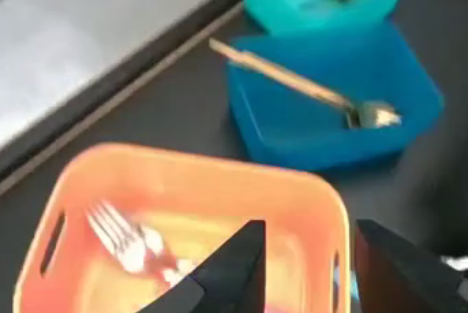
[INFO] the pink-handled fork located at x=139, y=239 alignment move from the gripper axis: left by 11.2 centimeters, down by 12.4 centimeters
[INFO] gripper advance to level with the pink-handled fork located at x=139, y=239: 21.2 centimeters
